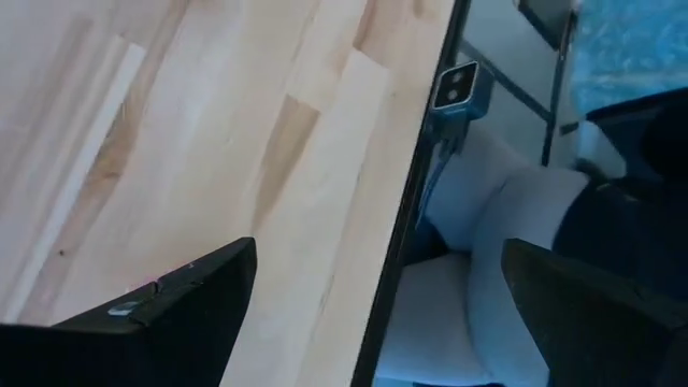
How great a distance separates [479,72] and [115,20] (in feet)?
0.912

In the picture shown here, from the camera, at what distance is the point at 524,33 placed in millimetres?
1852

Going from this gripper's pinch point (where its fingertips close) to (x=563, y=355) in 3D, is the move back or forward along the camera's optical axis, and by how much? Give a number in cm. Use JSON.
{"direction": "back", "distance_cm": 3.0}

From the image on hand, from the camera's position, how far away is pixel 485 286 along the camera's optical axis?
62.0 cm

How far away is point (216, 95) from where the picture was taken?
0.244 m

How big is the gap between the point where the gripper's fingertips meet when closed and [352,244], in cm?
19.1

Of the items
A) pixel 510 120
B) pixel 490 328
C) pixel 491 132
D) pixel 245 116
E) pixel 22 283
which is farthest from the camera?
pixel 510 120

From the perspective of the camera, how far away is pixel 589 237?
0.525m

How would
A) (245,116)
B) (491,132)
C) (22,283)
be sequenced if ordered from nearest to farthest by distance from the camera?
(22,283) → (245,116) → (491,132)

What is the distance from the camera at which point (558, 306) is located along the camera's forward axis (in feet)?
0.264

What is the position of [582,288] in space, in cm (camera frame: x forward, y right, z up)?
(7.3, 5.0, -1.9)

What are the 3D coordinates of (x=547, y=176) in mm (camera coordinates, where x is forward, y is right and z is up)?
(620, 361, 37)

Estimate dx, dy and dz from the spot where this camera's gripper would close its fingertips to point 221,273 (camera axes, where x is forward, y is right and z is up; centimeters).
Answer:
(-2.7, -4.0, 0.1)

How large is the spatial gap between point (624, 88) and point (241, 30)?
2245mm

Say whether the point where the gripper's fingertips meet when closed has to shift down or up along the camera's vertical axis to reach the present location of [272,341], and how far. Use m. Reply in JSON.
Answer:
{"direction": "down", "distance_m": 0.089}

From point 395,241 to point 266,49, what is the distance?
0.642ft

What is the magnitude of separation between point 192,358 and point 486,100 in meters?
0.311

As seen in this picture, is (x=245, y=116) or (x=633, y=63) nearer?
(x=245, y=116)

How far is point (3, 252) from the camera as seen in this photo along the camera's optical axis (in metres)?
0.185

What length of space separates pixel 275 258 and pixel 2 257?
153 millimetres

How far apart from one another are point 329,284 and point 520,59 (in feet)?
6.478

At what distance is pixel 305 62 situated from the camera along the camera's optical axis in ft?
0.922

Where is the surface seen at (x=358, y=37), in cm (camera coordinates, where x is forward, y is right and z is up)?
(30.8, 1.1, 14.2)

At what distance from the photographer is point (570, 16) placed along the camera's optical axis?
6.825 feet

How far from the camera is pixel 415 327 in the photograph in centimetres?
62.1

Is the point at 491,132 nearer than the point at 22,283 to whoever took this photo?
No
